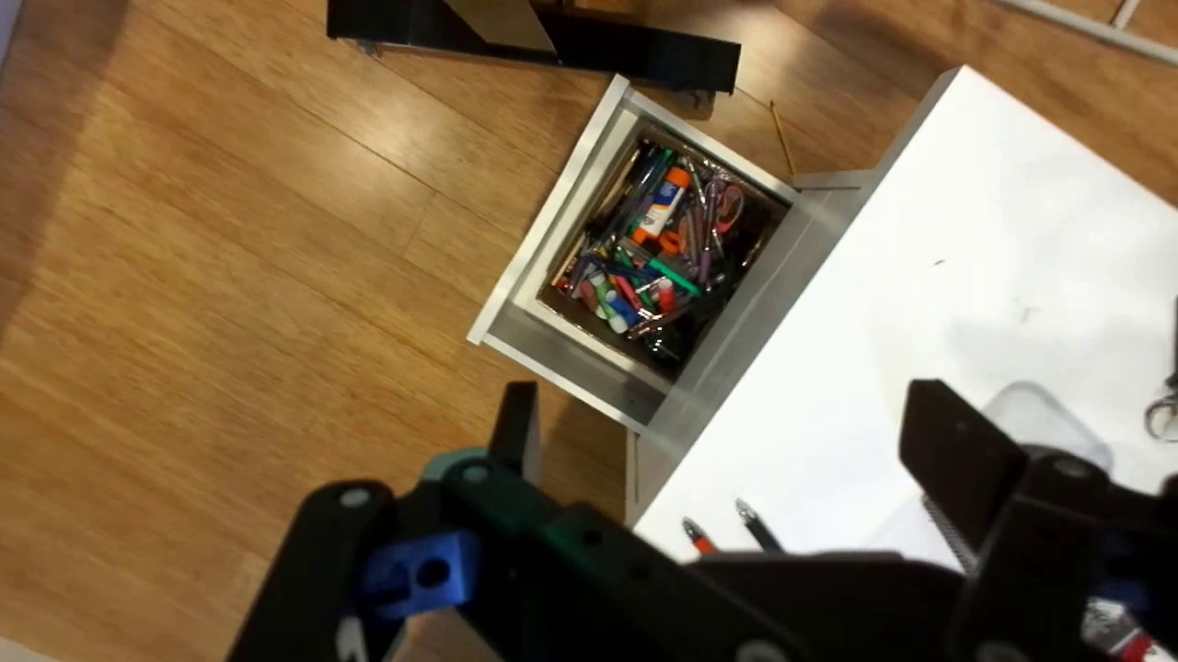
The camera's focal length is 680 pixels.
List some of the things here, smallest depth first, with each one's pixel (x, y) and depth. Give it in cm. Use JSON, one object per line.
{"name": "black pen", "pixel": [750, 519], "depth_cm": 49.0}
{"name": "scissors", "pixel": [724, 200], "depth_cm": 75.9}
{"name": "white drawer", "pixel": [513, 322], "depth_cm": 81.0}
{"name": "black metal stand", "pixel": [670, 60], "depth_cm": 99.3}

